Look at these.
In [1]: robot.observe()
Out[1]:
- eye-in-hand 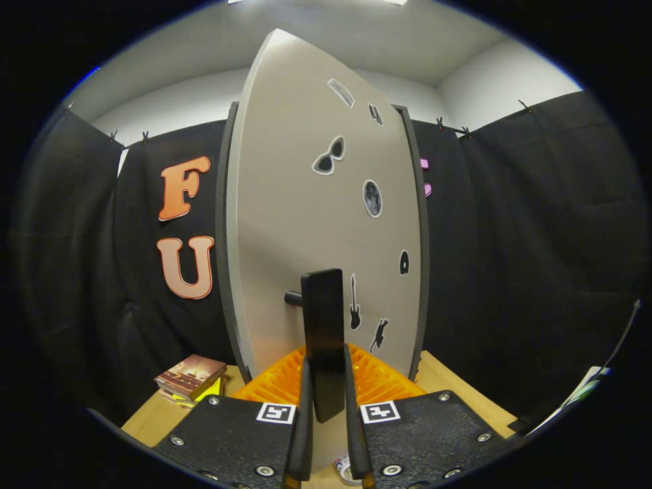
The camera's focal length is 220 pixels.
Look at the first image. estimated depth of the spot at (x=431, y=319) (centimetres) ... 85.6
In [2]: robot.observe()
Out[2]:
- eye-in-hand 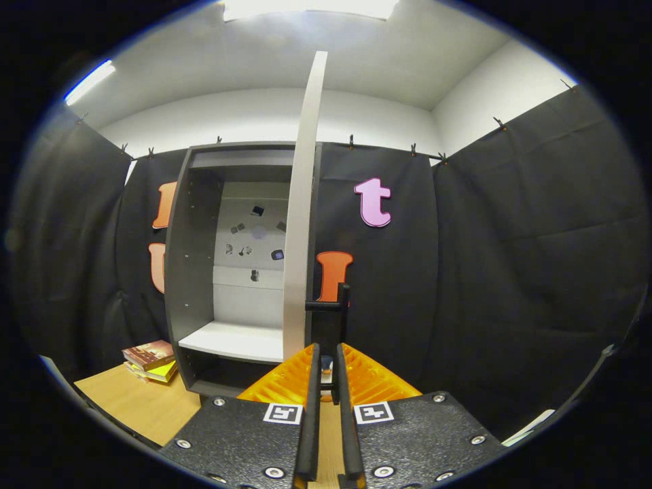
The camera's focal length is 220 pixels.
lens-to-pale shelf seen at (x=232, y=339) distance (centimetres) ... 55.2
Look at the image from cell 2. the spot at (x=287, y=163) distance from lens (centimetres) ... 58.1
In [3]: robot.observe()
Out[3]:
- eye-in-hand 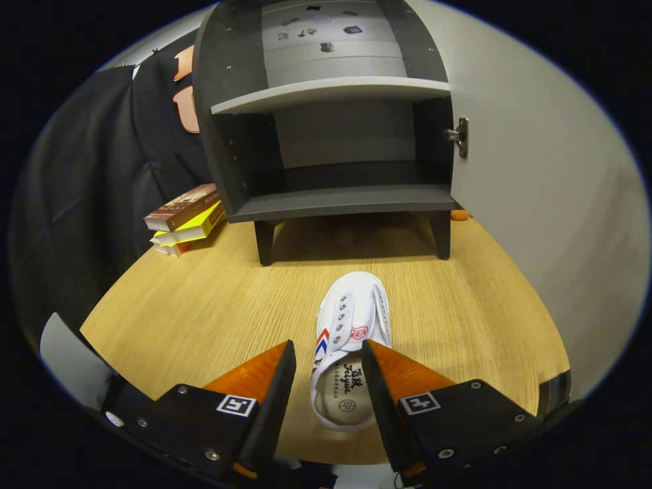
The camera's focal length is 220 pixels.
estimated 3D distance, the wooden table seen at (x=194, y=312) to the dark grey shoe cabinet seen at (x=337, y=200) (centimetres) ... 31.2
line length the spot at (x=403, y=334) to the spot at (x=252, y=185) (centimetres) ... 37.0
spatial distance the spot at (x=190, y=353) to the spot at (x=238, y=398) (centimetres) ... 25.9
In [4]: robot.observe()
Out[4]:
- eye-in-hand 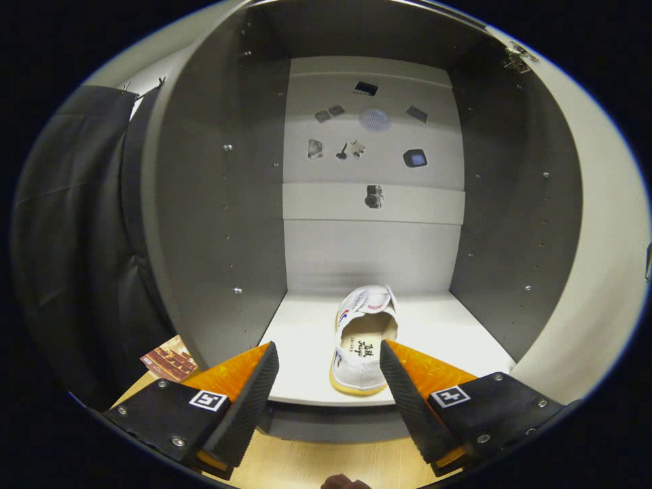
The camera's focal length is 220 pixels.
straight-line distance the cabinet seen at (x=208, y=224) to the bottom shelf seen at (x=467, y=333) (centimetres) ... 37.1
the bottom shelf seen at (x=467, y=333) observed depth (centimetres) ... 26.4
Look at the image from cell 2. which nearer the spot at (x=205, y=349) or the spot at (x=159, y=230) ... spot at (x=205, y=349)
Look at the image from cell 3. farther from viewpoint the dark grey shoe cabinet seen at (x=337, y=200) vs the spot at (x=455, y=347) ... dark grey shoe cabinet seen at (x=337, y=200)
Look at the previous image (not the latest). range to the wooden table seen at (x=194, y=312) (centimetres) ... 31.0
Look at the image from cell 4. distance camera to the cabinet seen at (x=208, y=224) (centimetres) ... 16.8
